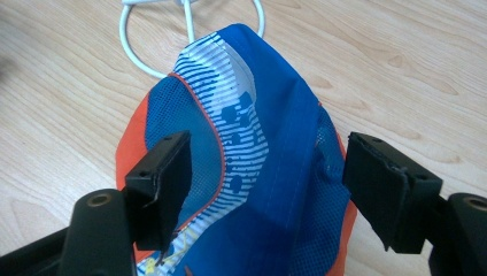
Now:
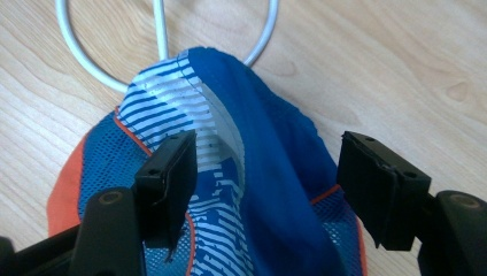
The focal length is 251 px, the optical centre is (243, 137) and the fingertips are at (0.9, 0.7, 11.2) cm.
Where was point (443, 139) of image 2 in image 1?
[393, 92]
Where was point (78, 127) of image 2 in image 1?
[133, 104]
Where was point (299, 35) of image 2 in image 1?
[281, 36]
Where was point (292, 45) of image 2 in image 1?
[277, 42]
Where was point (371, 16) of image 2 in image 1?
[328, 22]
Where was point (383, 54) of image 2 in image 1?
[340, 43]
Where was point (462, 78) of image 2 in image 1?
[396, 53]
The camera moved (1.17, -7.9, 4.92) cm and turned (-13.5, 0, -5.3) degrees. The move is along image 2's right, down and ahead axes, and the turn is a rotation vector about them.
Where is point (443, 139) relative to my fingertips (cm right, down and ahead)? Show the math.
In image 1: (393, 92)
Lens distortion: small
With the camera's turn undone = (393, 92) rotated by (13.5, 0, 5.3) degrees = (410, 43)
Parallax in y = 43 - 139 = -96 px
Pixels from centre = 43 - 137 = -94 px
Depth = (focal length * move down - pixels from centre * move ahead) / parallax = (251 * (-7.9) - (-94) * 4.92) / (-96) = (-1982.9 - (-462.48)) / (-96) = -1520.42 / (-96) = 15.8 cm
Right of the camera ~ 12.8 cm
Down from the camera ~ 0.1 cm
From the fingertips = (right, down, depth) - fingertips = (12.8, 0.1, 15.8) - (0.9, 0.7, 11.2) = (11.9, -0.6, 4.6) cm
Would the fingertips close on that exact spot? no
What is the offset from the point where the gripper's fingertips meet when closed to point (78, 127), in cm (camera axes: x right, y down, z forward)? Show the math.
In image 1: (133, 104)
Lens distortion: small
With the camera's turn undone = (133, 104) rotated by (13.5, 0, 5.3) degrees = (132, 30)
Parallax in y = 30 - 127 = -97 px
Pixels from centre = 30 - 137 = -107 px
Depth = (focal length * move down - pixels from centre * move ahead) / parallax = (251 * (-7.9) - (-107) * 4.92) / (-97) = (-1982.9 - (-526.44)) / (-97) = -1456.46 / (-97) = 15.0 cm
Right of the camera = (x - centre x) * depth / focal length = (78 - 243) * 15.0 / 251 = -9.9 cm
Down from the camera = (y - centre y) * depth / focal length = (127 - 137) * 15.0 / 251 = -0.6 cm
From the fingertips = (right, down, depth) - fingertips = (-9.9, -0.6, 15.0) - (0.9, 0.7, 11.2) = (-10.8, -1.3, 3.8) cm
Would the fingertips close on that exact spot? no
